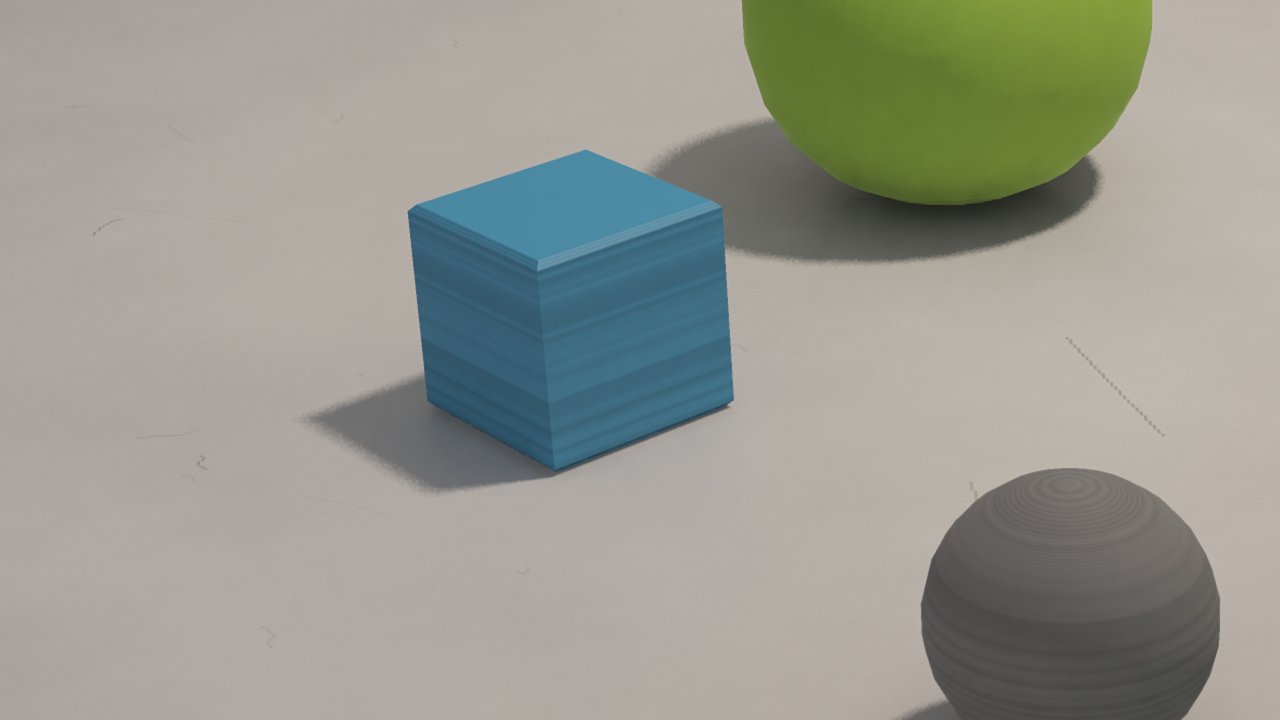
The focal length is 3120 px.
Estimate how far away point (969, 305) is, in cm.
59.7
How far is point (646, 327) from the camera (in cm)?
54.4
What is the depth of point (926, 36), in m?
0.599
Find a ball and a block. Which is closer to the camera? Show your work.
Ball: pixel (1070, 603), depth ≈ 42.1 cm
Block: pixel (572, 307), depth ≈ 53.3 cm
Compare the depths: 42.1 < 53.3
Answer: ball
